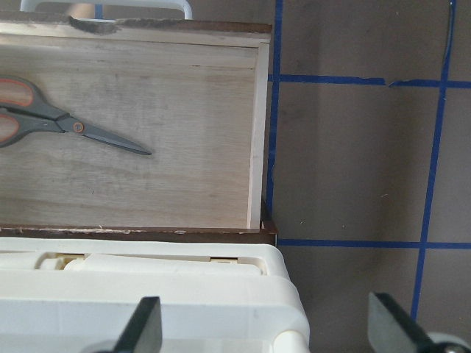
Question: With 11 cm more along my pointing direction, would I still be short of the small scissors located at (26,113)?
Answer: yes

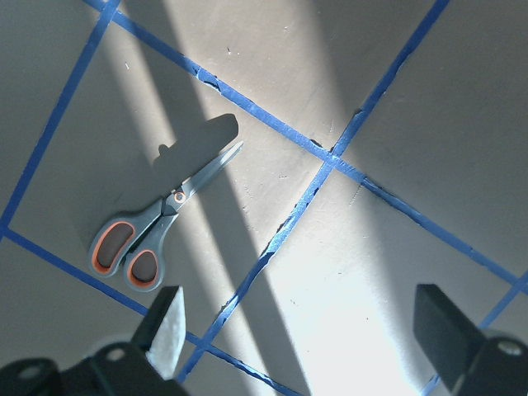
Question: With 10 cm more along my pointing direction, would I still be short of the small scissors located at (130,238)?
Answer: yes

